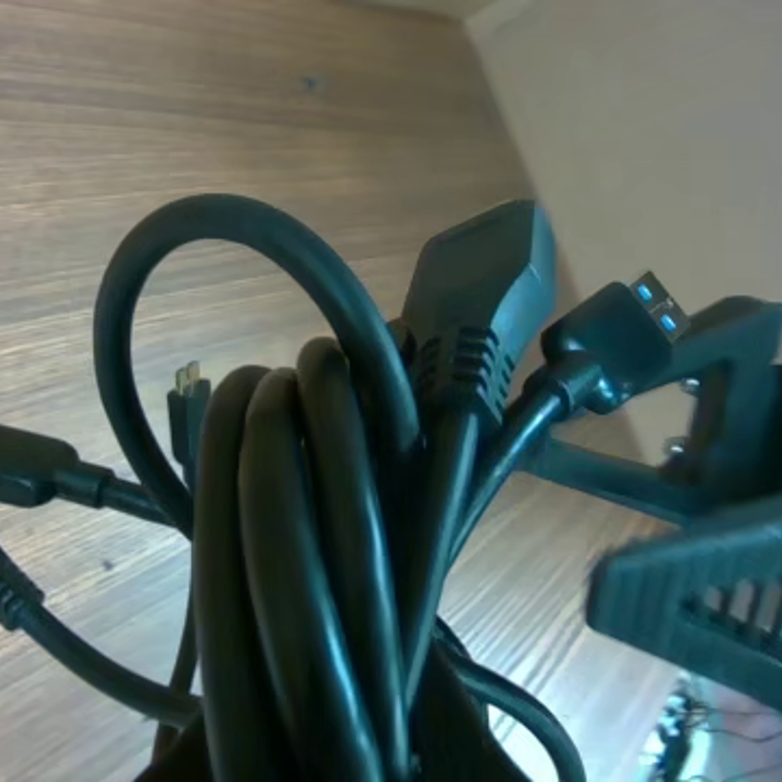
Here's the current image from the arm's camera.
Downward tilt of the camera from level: 41°
